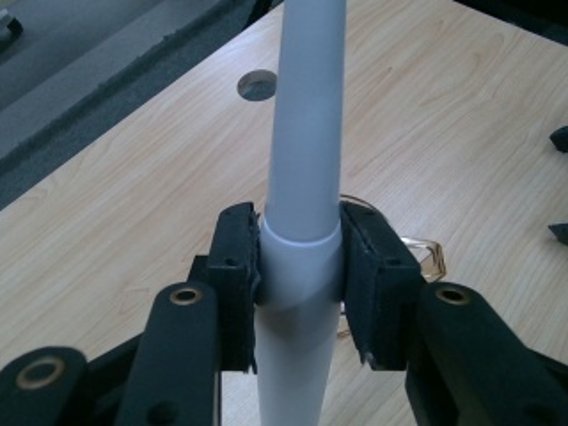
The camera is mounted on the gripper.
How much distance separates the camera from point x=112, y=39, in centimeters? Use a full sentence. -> In this image, the depth of point x=112, y=39 is roughly 140.4 cm.
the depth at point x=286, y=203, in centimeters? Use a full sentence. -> Seen from the camera, point x=286, y=203 lies at a depth of 8.6 cm.
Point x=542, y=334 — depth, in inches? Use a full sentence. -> Along the camera's viewing axis, point x=542, y=334 is 11.7 in out.
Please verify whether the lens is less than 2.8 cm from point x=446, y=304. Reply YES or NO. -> NO.
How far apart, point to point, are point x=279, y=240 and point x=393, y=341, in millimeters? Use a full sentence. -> The straight-line distance between point x=279, y=240 and point x=393, y=341 is 32 mm.
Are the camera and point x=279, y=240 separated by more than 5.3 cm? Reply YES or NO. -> YES.
